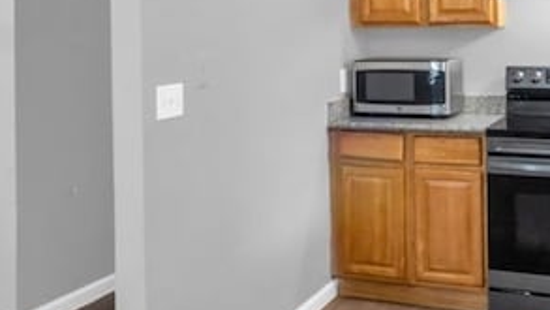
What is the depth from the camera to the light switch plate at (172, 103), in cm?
285.2
